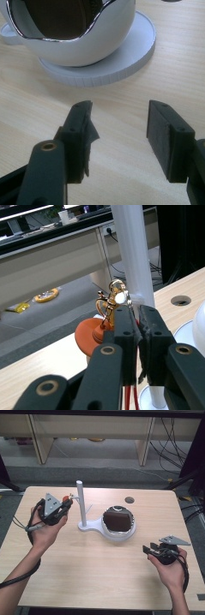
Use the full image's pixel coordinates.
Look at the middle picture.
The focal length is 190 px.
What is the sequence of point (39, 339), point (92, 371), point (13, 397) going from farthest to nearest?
point (39, 339) → point (13, 397) → point (92, 371)

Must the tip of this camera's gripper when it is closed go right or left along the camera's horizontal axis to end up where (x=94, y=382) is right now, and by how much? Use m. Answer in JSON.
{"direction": "left", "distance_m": 0.023}

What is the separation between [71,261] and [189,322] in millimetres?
1300

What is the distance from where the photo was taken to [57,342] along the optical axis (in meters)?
0.442

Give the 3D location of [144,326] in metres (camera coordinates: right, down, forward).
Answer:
(0.021, 0.010, 0.091)

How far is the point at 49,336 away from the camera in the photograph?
1.648 metres

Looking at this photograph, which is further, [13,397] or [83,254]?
[83,254]

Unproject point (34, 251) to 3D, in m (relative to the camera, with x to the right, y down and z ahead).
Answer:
(-0.481, -0.401, 1.373)

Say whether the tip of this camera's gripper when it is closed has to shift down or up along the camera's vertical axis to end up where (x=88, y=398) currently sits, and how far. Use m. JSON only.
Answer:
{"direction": "down", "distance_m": 0.017}

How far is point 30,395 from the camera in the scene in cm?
5.5

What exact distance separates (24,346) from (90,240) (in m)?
1.043

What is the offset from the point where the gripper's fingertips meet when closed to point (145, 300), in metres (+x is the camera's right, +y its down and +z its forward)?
(0.014, -0.013, 0.032)

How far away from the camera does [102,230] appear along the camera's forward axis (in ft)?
5.030

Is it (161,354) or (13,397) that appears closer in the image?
(161,354)

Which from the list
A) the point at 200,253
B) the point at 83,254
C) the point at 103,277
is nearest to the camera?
the point at 200,253

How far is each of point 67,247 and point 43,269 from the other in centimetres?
25.5

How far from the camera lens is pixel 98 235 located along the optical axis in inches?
60.19

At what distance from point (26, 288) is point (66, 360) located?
120.9 cm

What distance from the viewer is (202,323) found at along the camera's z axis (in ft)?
0.759

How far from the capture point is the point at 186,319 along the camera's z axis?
39.2cm

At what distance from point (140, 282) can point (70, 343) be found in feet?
1.054

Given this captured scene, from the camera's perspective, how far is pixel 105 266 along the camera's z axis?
1.686 m

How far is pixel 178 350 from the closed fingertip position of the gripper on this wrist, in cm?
4.4

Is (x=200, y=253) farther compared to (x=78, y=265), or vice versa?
(x=78, y=265)

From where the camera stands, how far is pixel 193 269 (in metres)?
1.443

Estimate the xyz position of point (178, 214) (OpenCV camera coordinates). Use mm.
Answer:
(535, -649, 1246)

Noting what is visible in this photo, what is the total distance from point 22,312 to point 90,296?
2.558ft
